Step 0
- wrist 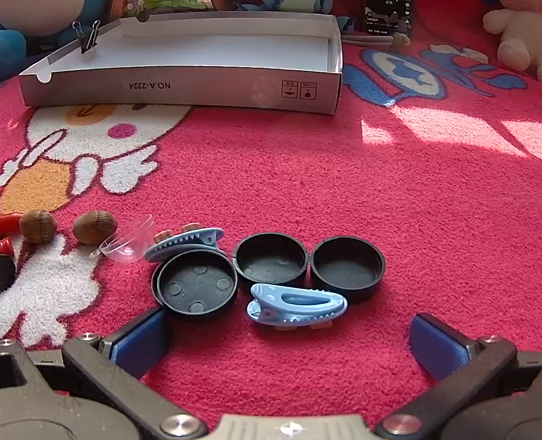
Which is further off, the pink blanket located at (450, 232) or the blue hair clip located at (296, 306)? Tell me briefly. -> I think the pink blanket.
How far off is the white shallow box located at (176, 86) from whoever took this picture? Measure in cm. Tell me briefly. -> It's 28.3 cm away.
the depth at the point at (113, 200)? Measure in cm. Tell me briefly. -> 20.9 cm.
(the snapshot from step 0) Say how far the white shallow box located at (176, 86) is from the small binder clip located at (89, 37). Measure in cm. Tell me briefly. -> Approximately 21.4 cm.
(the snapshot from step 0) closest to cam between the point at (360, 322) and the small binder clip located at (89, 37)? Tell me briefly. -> It's the point at (360, 322).
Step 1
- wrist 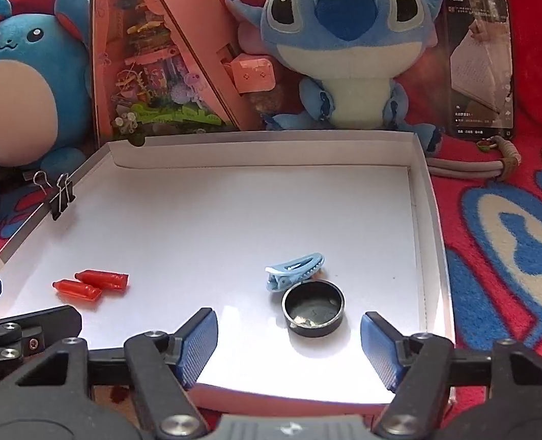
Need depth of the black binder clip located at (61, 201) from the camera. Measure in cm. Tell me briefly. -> About 29.9 cm from the camera.
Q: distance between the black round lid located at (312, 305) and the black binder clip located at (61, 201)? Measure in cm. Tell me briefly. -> That's roughly 23.6 cm.
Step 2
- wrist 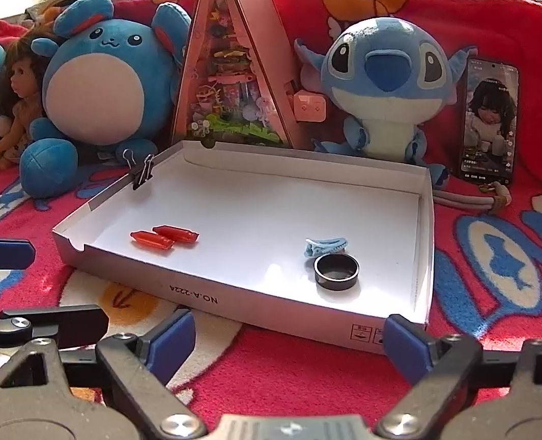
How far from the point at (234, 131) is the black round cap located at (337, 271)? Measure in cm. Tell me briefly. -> Roughly 24.2 cm.
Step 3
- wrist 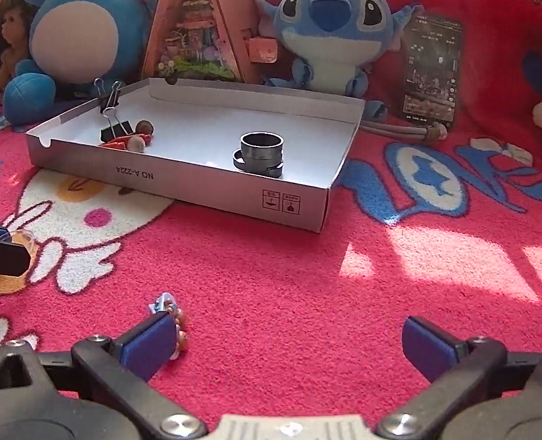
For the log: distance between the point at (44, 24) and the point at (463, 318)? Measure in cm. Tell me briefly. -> Looks like 61.1 cm.
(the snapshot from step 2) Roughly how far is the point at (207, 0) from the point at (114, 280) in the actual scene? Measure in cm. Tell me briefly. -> Best guess: 31.5 cm.
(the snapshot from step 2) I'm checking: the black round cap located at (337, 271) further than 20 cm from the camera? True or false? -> True.
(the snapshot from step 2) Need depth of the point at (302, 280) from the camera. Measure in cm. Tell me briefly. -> Approximately 28.6 cm.
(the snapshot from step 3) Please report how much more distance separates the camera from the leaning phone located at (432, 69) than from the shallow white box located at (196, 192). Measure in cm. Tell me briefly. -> The gap is 17.9 cm.
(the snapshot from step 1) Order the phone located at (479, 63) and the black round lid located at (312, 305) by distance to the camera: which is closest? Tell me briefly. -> Pretty sure it's the black round lid.
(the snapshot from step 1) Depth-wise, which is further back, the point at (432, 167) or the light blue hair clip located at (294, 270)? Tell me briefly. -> The point at (432, 167), it's more distant.
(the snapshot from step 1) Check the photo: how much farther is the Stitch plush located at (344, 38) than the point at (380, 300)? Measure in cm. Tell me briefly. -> The Stitch plush located at (344, 38) is 5.5 cm farther back.
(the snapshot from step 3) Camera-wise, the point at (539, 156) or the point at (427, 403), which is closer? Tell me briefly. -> Should be the point at (427, 403).
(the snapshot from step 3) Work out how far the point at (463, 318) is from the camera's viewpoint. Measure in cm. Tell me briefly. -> It's 19.2 cm away.
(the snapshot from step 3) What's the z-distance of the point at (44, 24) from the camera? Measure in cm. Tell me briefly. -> It's roughly 43.2 cm from the lens.
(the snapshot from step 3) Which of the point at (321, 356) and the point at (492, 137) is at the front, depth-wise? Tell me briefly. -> Pretty sure it's the point at (321, 356).
